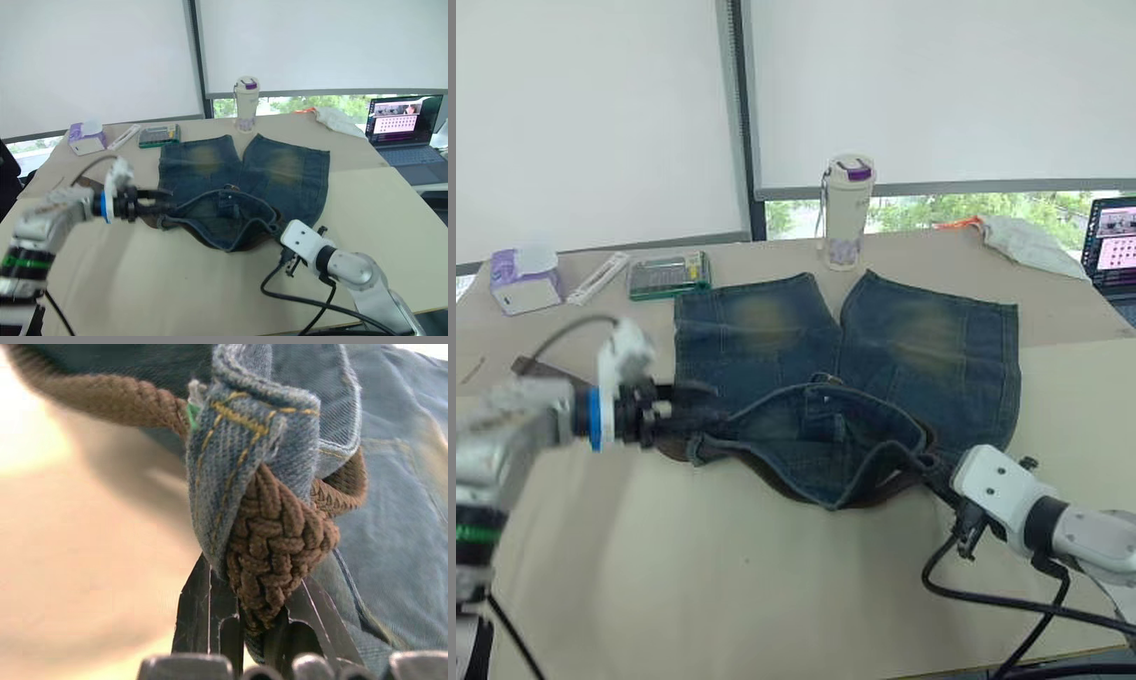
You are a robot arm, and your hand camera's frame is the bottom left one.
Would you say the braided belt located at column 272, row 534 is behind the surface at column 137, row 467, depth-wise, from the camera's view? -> Nope
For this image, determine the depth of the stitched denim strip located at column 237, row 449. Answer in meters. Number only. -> 0.055
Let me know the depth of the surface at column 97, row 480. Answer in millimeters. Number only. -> 131
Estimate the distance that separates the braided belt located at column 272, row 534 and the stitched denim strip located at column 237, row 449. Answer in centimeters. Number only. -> 1.9
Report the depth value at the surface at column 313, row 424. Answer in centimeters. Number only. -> 5.8
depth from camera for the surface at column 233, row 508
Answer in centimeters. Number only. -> 5.7
